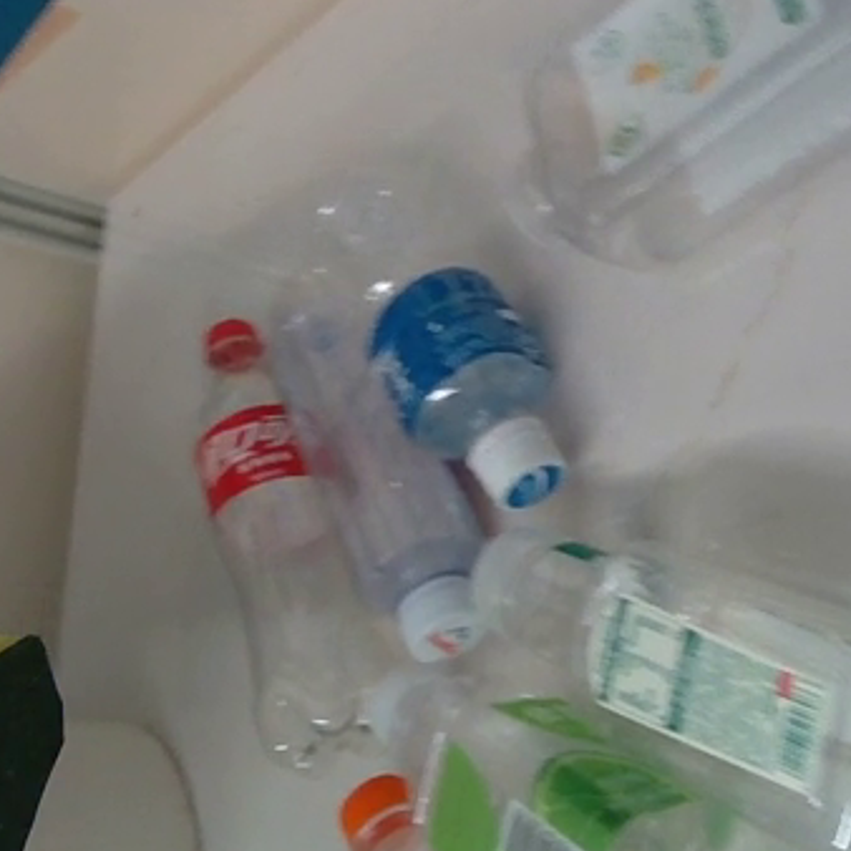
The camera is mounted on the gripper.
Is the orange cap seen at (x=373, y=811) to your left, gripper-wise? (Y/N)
Y
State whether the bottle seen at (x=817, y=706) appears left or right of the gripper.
right
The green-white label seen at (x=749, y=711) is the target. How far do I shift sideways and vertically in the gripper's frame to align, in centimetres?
right 5.2 and down 11.7
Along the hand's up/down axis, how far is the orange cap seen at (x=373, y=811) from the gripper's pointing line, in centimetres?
down 25.7
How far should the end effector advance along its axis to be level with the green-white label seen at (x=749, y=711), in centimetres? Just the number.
10.5
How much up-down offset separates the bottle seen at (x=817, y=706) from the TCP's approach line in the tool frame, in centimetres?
down 10.7
